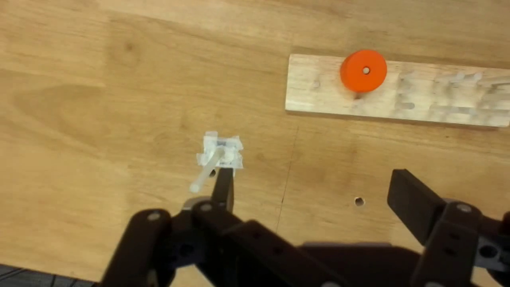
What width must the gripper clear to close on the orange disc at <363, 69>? 0.040 m, roughly.
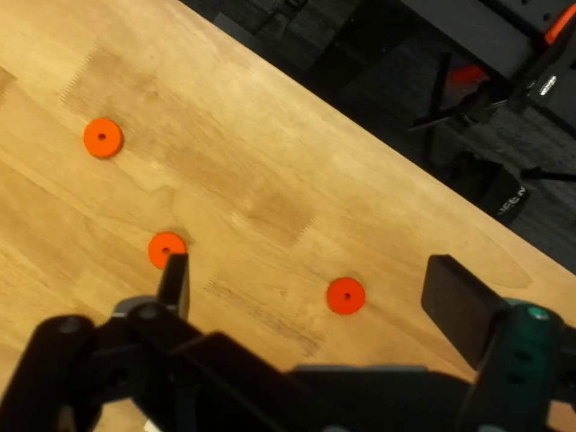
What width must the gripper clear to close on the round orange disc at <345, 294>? 0.038 m, roughly.
